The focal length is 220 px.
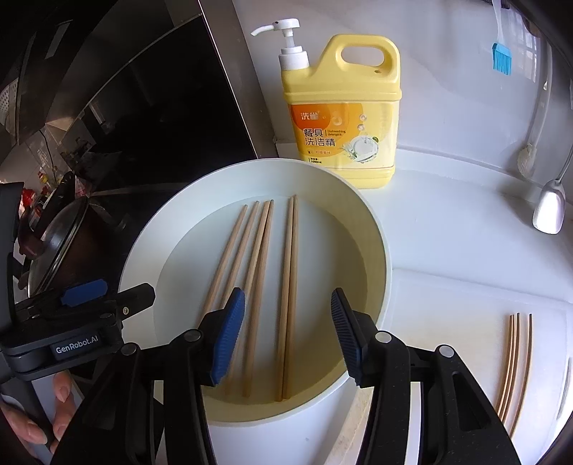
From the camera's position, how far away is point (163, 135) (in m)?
0.31

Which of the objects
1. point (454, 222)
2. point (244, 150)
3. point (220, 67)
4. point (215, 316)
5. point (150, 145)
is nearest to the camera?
point (215, 316)

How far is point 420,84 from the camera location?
0.20 m

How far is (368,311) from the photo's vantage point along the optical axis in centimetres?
17.8

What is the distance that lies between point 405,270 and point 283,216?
6.32 inches

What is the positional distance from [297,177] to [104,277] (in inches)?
11.53

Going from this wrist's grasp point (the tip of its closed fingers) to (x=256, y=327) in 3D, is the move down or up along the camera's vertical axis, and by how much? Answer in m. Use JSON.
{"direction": "down", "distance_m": 0.045}

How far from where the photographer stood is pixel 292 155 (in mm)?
369

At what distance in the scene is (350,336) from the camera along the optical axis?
0.08 meters

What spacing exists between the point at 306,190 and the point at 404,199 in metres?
0.15

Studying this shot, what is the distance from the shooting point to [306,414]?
16.3 cm

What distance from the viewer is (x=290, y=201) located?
0.28 meters

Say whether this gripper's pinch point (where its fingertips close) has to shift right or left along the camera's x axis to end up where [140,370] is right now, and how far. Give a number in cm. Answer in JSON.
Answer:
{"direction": "left", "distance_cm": 5.3}

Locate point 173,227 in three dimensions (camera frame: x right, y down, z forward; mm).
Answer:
(-161, -23, 279)

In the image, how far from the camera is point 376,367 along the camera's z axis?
0.06 metres

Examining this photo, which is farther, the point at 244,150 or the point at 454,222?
the point at 244,150

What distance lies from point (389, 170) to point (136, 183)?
1.899ft

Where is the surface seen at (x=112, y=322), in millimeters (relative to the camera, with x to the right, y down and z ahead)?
(-94, 42, 85)

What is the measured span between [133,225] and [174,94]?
23.3 centimetres

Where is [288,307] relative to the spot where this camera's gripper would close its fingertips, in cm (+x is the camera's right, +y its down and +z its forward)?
(-0.1, 2.4, 7.9)

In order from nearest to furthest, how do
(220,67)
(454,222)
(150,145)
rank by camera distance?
(220,67), (454,222), (150,145)

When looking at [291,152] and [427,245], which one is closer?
[427,245]

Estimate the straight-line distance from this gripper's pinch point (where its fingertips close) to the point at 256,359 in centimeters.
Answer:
9.6

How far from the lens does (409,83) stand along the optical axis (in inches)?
8.20

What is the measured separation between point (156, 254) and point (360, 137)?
0.30 meters

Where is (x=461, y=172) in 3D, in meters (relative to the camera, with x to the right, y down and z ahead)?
(0.292, -0.120, 0.270)

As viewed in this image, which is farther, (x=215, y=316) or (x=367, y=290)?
(x=367, y=290)
